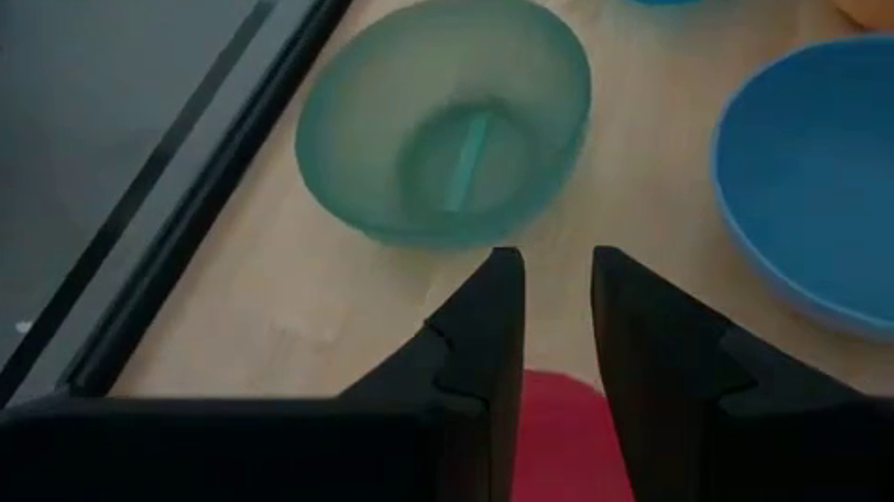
Query: Along the approach direction, how far must the gripper still advance to reach the pink bowl @ (x=565, y=437)? Measure in centimetres.
Result: ~13.0 cm.
Query: Am I to the right of the pink bowl @ (x=565, y=437), meaning I should slide left? Yes or no?
Result: No.
Query: which way in the cam pic up or down so the jaws face the pink bowl @ (x=565, y=437)
Result: Down.
